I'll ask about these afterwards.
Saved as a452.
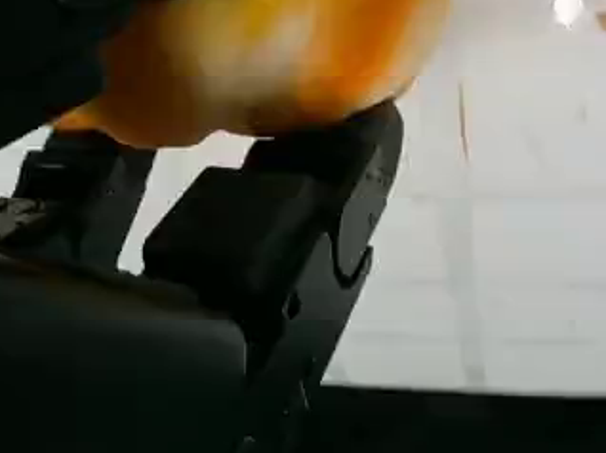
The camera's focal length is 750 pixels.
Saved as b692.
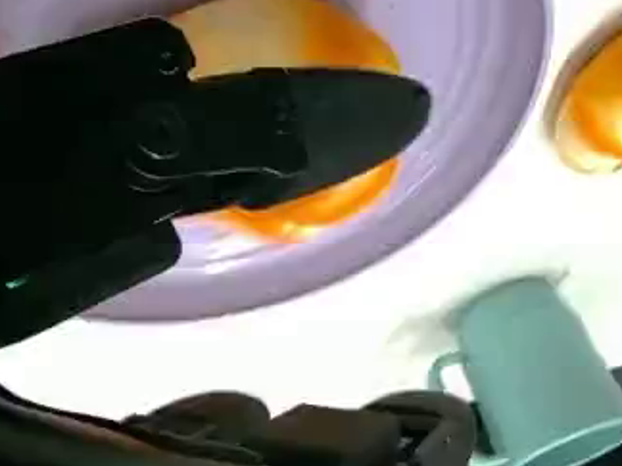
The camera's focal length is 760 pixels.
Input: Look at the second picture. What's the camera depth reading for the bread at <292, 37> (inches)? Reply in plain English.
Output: The bread at <292, 37> sits about 7.7 in away.
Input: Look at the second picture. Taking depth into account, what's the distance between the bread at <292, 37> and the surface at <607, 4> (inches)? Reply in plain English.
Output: Roughly 5.1 in.
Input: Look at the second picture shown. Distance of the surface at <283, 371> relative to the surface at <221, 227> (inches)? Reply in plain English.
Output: Roughly 6.3 in in a straight line.
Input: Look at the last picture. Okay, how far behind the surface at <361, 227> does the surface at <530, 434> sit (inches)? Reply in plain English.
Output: Depth difference is 3.0 in.
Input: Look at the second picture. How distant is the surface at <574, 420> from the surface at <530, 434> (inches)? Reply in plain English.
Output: Roughly 0.9 in.
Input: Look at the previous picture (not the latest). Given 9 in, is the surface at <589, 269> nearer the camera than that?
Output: No
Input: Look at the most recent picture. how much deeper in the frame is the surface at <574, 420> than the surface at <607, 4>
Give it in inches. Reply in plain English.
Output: The gap is 4.0 in.
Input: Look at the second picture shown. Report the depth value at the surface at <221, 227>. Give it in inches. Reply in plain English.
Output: Approximately 11.1 in.
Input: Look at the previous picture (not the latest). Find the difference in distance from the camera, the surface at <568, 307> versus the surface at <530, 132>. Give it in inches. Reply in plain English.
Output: About 5.4 in.
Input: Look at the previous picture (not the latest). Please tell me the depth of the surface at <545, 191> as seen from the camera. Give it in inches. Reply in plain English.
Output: Somewhere near 9.6 in.
